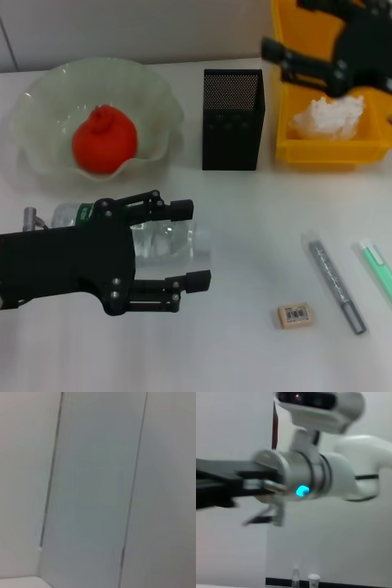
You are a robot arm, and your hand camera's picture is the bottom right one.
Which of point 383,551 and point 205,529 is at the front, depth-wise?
Point 205,529
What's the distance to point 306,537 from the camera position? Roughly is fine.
2.6 meters
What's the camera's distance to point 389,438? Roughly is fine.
2.5 meters
